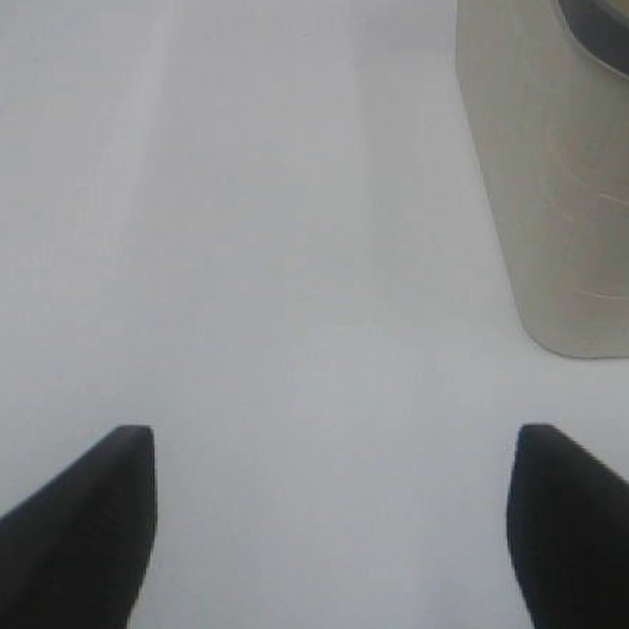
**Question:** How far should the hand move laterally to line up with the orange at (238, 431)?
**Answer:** I don't see any orange in this image.

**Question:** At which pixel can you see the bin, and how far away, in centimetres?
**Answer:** (621, 213), 31.4 centimeters

